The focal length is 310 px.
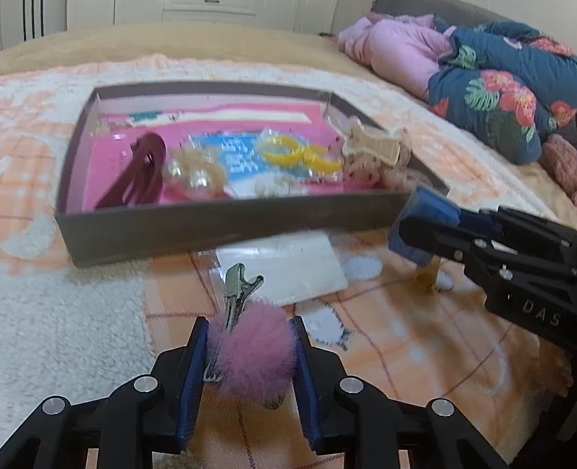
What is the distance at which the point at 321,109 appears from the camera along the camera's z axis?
395 mm

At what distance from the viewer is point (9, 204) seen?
15.8cm

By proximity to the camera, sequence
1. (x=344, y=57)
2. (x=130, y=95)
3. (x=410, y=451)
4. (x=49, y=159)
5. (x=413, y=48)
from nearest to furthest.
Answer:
1. (x=410, y=451)
2. (x=49, y=159)
3. (x=130, y=95)
4. (x=413, y=48)
5. (x=344, y=57)

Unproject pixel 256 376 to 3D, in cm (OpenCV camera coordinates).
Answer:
(-0.9, 4.6, 9.2)

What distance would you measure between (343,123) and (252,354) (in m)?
0.344

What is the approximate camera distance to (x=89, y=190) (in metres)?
0.191

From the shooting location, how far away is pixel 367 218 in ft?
0.733

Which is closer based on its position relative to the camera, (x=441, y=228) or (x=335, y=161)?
(x=441, y=228)

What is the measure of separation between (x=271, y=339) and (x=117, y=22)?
2724 mm

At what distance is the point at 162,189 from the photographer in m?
0.209

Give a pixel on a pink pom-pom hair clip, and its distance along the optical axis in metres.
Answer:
(249,360), 0.093 metres

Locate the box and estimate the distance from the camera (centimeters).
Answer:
(226, 229), 17.2 centimeters

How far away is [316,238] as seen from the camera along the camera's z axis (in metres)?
0.183

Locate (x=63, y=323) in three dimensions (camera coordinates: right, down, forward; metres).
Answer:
(-0.107, 0.042, 0.115)

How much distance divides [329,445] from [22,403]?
12.6 cm

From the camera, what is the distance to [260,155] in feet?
0.870

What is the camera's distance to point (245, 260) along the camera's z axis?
0.155 m

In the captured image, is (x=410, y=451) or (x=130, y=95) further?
(x=130, y=95)

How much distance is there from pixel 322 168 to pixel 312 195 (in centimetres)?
8.7
